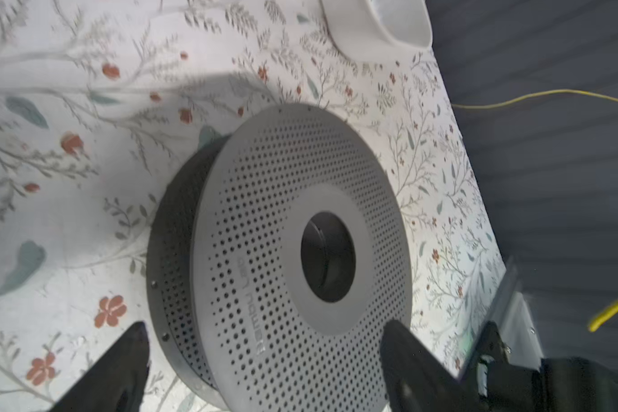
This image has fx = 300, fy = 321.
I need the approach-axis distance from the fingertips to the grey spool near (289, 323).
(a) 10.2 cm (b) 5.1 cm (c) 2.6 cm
b
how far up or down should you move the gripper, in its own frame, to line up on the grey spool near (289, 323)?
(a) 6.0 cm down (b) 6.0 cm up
a
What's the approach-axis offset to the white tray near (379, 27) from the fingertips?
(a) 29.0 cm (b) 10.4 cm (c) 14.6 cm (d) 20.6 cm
a
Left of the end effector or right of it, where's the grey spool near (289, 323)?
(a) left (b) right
b
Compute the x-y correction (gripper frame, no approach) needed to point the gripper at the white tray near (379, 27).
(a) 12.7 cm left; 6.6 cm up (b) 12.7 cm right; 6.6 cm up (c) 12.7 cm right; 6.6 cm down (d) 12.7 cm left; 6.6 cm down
b
